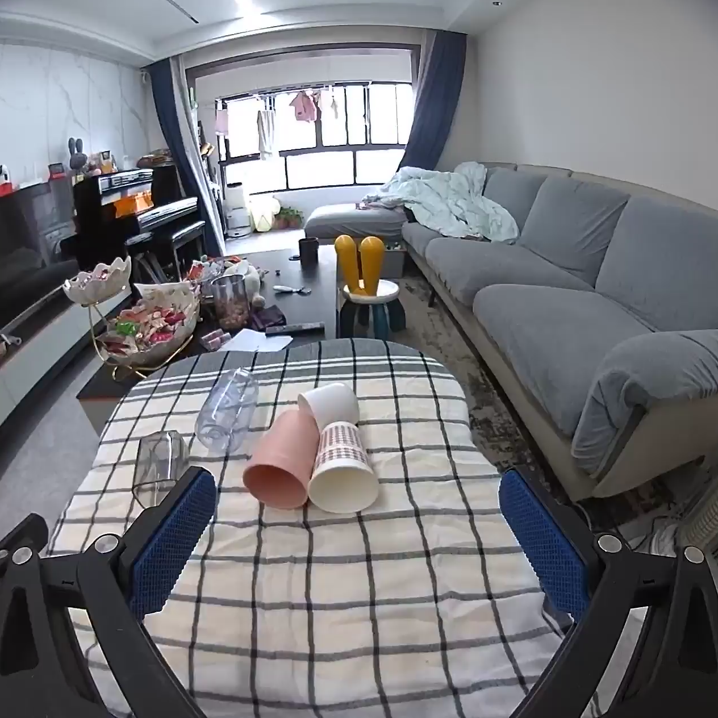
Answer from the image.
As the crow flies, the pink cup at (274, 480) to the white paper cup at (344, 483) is 3.3 in.
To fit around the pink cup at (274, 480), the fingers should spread 2.5 in.
